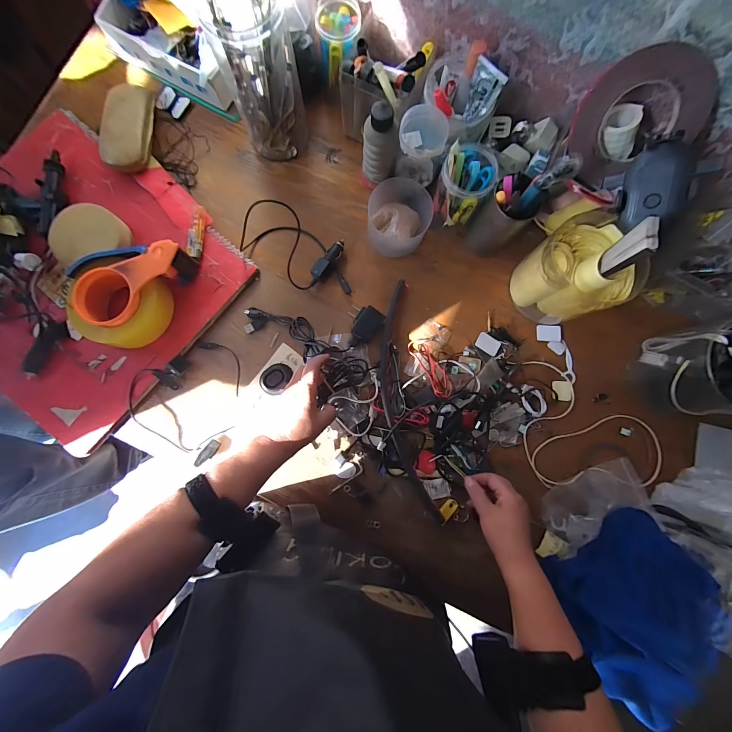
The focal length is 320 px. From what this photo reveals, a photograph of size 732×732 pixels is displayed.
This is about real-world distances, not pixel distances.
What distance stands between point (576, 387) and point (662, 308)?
18.8 cm

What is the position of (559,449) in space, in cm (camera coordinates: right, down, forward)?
(29.9, 12.9, 49.8)

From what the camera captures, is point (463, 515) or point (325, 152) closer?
point (463, 515)

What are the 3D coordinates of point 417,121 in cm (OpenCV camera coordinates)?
(7.0, -32.9, 43.3)

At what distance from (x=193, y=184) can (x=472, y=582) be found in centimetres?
76.4

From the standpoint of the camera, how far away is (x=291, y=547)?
0.34m

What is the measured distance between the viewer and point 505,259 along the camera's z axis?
54.3 cm

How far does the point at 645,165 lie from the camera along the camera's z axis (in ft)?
1.20

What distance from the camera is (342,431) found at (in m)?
0.49

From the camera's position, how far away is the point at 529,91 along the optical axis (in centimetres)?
45.5

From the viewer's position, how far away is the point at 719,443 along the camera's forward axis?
50.4 centimetres

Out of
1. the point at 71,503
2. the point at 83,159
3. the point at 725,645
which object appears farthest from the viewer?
the point at 71,503

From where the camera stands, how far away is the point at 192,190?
52.4 cm

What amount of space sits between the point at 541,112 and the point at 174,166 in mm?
573

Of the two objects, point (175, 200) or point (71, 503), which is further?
point (71, 503)

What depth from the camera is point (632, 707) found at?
16.91 inches

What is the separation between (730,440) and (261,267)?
0.79 m

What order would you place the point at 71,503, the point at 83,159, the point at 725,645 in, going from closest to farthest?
1. the point at 725,645
2. the point at 83,159
3. the point at 71,503

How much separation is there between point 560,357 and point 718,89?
350mm

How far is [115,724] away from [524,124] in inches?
26.92

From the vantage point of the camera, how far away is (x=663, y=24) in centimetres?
34.6

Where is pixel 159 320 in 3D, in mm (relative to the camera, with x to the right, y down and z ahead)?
(-301, -66, 469)

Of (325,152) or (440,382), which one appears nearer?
(440,382)
